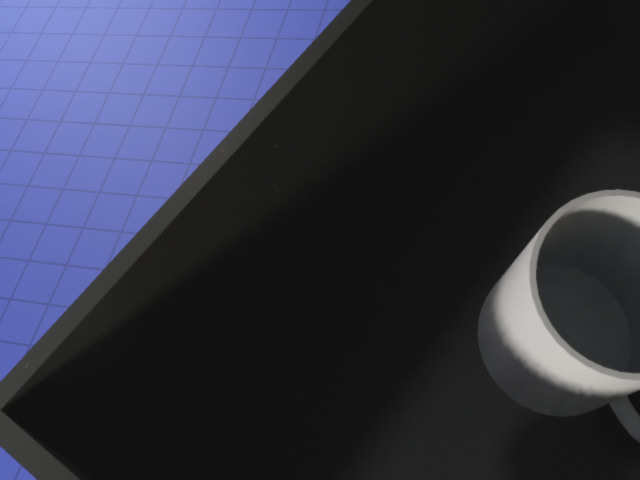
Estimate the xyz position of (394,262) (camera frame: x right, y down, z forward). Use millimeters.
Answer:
(55, 17, 666)

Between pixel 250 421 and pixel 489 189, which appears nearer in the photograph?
pixel 250 421

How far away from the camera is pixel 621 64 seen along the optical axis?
717mm

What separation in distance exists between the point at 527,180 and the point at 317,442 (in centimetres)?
25.1

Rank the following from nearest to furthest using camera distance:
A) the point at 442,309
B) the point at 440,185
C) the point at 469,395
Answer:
the point at 469,395 → the point at 442,309 → the point at 440,185

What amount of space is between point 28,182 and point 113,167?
0.081 metres

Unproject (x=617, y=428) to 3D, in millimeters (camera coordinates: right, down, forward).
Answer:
(186, 118, 563)

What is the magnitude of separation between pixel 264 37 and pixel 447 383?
390 millimetres

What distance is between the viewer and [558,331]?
0.502 m

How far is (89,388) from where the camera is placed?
0.459 m

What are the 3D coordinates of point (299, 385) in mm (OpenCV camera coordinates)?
(-14, 102, 630)

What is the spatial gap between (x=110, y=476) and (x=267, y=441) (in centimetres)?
13.3

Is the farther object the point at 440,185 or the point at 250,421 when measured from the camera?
the point at 440,185

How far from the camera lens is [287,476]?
595 millimetres

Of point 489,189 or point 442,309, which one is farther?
point 489,189

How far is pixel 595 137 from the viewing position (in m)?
0.685

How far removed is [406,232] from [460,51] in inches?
5.46

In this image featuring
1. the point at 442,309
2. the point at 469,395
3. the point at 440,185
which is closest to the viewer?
the point at 469,395

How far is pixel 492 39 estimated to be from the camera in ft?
2.112

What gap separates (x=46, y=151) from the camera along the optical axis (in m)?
0.820

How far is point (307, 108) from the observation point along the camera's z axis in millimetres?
502

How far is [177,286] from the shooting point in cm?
48.0

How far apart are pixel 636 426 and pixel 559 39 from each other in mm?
383
